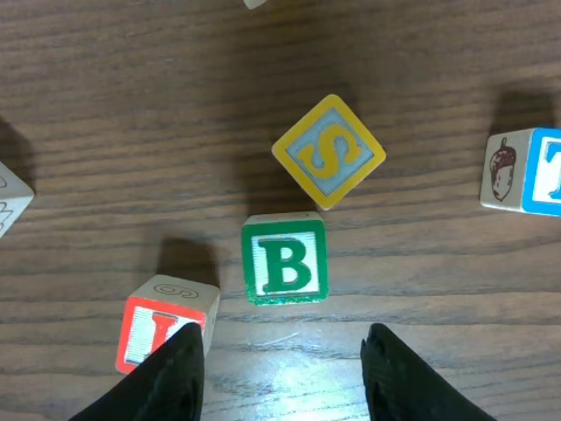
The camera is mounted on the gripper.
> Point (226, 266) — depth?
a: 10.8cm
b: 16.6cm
b
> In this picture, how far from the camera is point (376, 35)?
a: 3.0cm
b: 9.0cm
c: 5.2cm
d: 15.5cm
d
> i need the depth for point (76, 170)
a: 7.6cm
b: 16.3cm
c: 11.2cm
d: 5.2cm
b
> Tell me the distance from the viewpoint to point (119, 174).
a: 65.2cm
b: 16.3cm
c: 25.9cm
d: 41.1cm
b
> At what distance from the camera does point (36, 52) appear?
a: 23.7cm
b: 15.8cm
b
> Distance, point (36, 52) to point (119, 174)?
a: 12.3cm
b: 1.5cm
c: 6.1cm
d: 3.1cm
c
